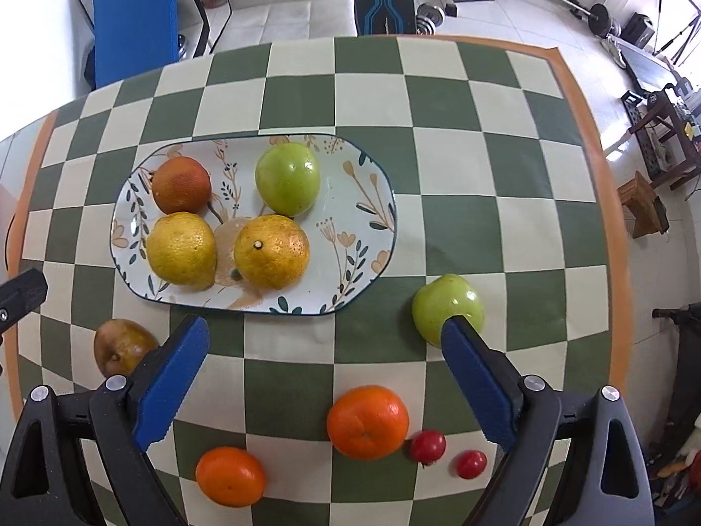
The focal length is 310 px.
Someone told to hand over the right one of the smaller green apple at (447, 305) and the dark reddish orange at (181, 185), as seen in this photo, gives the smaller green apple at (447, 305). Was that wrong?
no
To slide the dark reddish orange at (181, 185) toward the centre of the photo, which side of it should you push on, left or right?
left
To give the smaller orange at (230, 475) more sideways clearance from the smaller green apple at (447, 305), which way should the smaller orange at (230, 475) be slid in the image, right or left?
left
